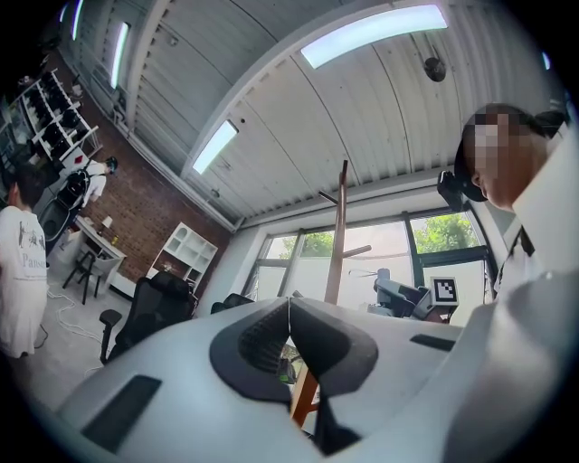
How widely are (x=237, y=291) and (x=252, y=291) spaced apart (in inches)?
12.16

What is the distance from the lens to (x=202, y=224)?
296.8 centimetres

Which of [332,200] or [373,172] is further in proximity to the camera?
[373,172]

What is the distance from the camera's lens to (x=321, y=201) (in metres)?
2.115

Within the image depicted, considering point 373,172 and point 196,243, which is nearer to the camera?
point 373,172

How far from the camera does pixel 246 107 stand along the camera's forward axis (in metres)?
1.314

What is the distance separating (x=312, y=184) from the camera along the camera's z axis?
6.855ft

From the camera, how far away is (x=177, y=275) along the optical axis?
2326mm

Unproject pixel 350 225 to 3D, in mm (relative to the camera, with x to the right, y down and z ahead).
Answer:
(975, -96, 2050)

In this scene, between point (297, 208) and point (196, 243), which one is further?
point (196, 243)

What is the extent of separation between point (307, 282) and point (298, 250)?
589mm

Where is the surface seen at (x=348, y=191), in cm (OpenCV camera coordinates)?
(88.5, -59.9, 188.1)

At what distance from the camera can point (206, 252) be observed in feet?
9.265

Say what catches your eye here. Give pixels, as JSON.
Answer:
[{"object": "ribbed ceiling", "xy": [271, 91]}]

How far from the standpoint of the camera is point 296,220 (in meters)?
2.448

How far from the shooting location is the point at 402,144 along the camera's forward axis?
45.42 inches

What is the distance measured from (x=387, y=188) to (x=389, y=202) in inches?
7.04

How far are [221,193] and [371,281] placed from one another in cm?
329.3
